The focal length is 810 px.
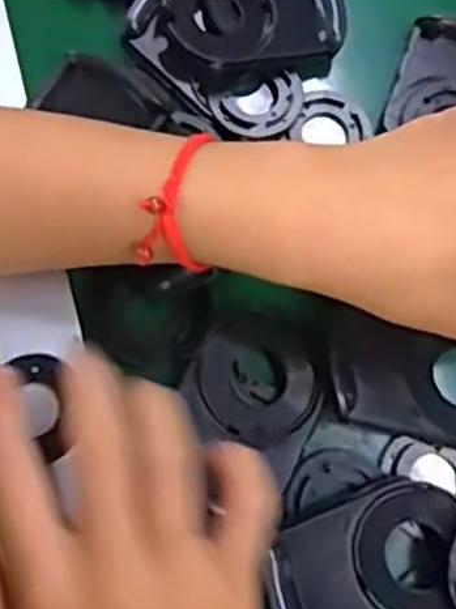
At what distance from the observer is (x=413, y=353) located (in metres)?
0.346

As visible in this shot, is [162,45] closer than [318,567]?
No

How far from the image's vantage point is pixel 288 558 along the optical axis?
0.336 meters

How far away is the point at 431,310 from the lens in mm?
283

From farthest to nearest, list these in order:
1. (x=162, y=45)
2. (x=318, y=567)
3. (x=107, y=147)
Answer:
(x=162, y=45), (x=318, y=567), (x=107, y=147)

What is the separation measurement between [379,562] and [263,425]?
0.066 metres

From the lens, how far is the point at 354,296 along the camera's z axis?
10.87 inches

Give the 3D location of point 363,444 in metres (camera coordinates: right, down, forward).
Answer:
(0.055, 0.056, 0.359)

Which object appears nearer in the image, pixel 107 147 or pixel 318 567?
pixel 107 147

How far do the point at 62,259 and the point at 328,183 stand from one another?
0.112m

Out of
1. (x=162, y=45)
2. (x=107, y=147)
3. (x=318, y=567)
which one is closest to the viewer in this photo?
(x=107, y=147)

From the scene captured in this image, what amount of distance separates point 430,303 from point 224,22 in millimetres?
170

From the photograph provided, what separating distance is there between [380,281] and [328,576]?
0.125 metres

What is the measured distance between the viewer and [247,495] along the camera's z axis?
28.1 cm

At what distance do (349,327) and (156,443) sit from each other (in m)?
0.111

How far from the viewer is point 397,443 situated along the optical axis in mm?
361

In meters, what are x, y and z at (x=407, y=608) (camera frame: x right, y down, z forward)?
(0.066, 0.111, 0.340)

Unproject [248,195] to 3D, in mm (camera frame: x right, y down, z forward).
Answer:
(7, -37, 267)

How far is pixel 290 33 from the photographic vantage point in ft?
1.195

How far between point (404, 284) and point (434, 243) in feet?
0.054

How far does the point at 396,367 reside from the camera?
345mm

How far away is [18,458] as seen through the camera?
298 mm
